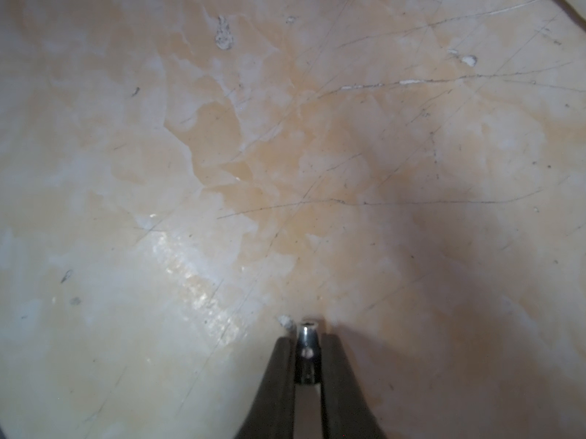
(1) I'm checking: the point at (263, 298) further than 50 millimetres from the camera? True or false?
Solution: True
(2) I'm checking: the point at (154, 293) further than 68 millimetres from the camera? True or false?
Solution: True
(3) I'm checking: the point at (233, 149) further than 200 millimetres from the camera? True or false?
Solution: False
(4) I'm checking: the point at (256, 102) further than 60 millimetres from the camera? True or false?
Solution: True
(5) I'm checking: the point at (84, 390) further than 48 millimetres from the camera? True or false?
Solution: True
